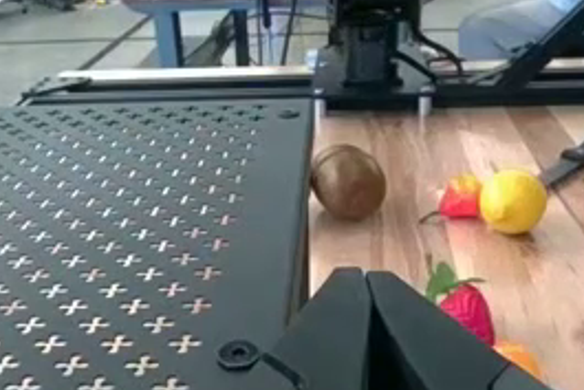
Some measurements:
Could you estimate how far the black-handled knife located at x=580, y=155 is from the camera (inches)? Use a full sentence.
Measured from the camera, the black-handled knife located at x=580, y=155 is 23.5 in away.

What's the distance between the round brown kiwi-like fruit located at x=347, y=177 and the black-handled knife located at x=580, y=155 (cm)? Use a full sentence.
Taking depth into account, the round brown kiwi-like fruit located at x=347, y=177 and the black-handled knife located at x=580, y=155 are 22.1 cm apart.

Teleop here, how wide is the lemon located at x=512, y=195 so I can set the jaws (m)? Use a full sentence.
Edge to edge, the lemon located at x=512, y=195 spans 0.042 m.

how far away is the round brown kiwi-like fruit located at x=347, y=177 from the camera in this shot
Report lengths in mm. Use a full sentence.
In this image, the depth of the round brown kiwi-like fruit located at x=347, y=177 is roughly 511 mm.

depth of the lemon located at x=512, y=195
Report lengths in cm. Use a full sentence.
Measured from the camera, the lemon located at x=512, y=195 is 47.9 cm away.

